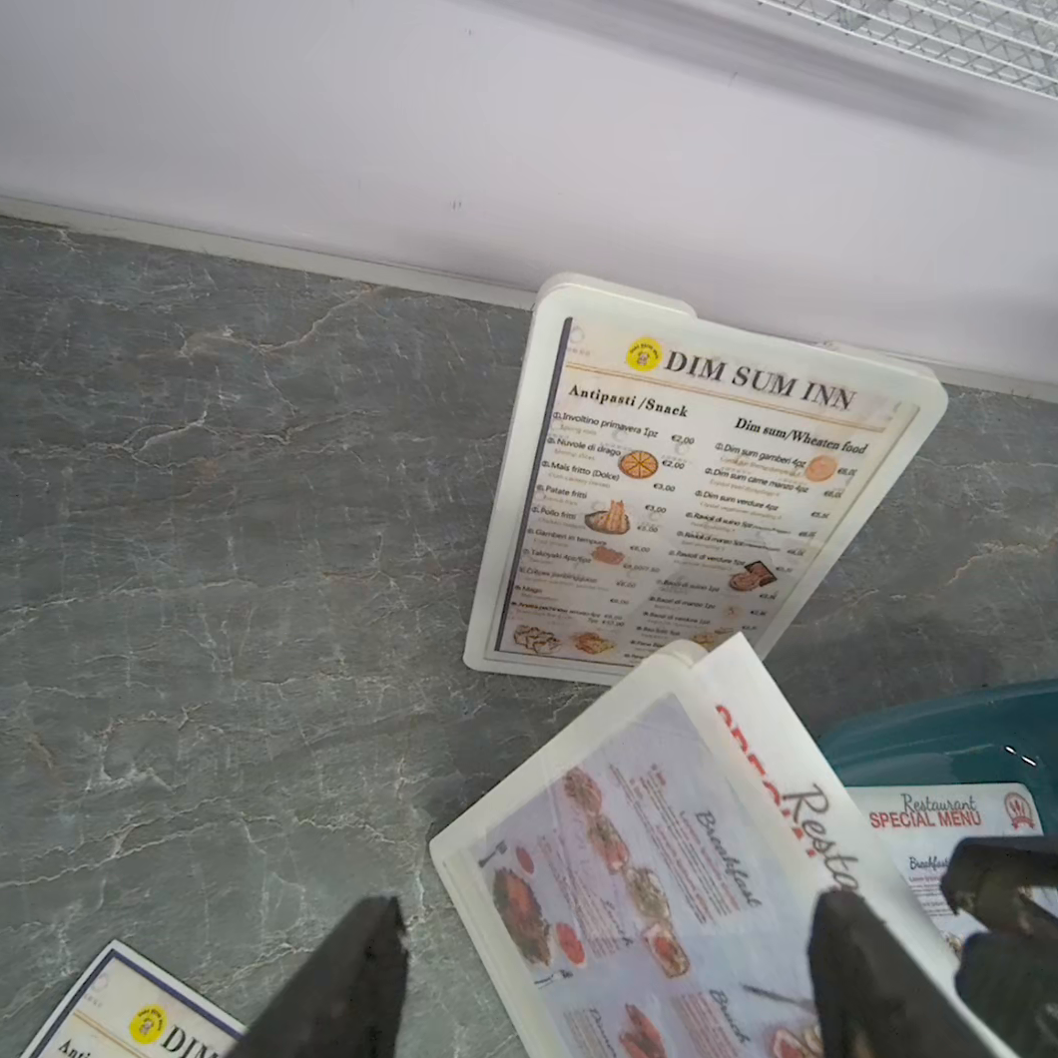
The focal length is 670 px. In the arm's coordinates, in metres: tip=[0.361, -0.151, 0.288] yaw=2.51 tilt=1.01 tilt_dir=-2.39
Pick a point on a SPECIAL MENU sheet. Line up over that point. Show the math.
SPECIAL MENU sheet: pixel (778, 784)
Going straight down, the gripper lands at: (431, 950)
Gap right in the image ~ 0.065 m
Gap up in the image ~ 0.034 m
Image right, in the arm's axes = (cos(yaw), sin(yaw)) = (cos(2.51), sin(2.51)) = (-0.807, 0.590)
Image up, in the arm's axes = (-sin(yaw), cos(yaw)) = (-0.590, -0.807)
Move = gap right * image right + gap up * image up = 0.065 * (-0.807, 0.590) + 0.034 * (-0.590, -0.807) = (-0.073, 0.011) m
New position = tip + move = (0.361, -0.151) + (-0.073, 0.011) = (0.288, -0.140) m
Distance to move = sqrt((-0.073)**2 + 0.011**2) = 0.074 m
Lined up to begin with (within 0.02 m)? 0.074 >= 0.02, so no
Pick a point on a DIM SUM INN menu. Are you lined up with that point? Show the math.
DIM SUM INN menu: pixel (685, 482)
Going straight down, the gripper lands at: (431, 950)
Gap right in the image ~ 0.078 m
Gap up in the image ~ 0.168 m
Image right, in the arm's axes = (cos(yaw), sin(yaw)) = (cos(2.51), sin(2.51)) = (-0.807, 0.590)
Image up, in the arm's axes = (-sin(yaw), cos(yaw)) = (-0.590, -0.807)
Move = gap right * image right + gap up * image up = 0.078 * (-0.807, 0.590) + 0.168 * (-0.590, -0.807) = (-0.162, -0.090) m
New position = tip + move = (0.361, -0.151) + (-0.162, -0.090) = (0.199, -0.241) m
Distance to move = sqrt((-0.162)**2 + (-0.090)**2) = 0.185 m
Lined up (within 0.02 m)? 0.185 >= 0.02, so no
